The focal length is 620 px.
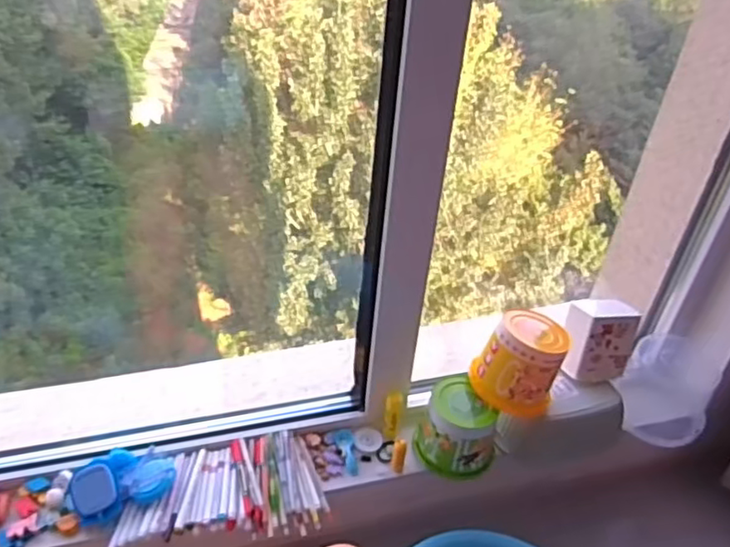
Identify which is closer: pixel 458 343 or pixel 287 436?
pixel 287 436

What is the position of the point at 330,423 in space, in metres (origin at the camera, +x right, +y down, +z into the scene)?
(-0.063, 0.273, 1.123)

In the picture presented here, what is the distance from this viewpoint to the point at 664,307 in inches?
49.94

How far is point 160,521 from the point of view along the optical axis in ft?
3.136

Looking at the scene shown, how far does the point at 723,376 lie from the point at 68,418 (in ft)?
4.007

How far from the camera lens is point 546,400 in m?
1.058

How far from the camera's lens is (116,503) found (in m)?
0.949

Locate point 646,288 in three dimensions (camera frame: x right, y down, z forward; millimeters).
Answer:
(608, 33, 1399)

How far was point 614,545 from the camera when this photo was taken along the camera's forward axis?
1562 mm

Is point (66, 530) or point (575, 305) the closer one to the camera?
point (66, 530)

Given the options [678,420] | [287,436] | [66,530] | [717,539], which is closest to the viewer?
[66,530]

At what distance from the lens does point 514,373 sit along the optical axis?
1.016m

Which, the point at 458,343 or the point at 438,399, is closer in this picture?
the point at 438,399

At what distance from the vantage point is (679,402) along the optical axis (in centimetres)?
122.9

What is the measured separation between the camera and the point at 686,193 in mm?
1261

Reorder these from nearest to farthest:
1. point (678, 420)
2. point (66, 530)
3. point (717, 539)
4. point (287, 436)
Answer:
1. point (66, 530)
2. point (287, 436)
3. point (678, 420)
4. point (717, 539)

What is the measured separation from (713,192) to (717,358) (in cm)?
30.9

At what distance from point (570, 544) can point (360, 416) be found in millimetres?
824

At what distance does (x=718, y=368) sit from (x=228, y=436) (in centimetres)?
90.7

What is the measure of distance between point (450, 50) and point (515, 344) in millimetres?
472

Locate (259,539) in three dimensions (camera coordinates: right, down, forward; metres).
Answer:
(-0.167, 0.418, 0.962)

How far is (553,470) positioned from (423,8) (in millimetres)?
974

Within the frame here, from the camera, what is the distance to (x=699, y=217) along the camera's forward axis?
117.8 centimetres
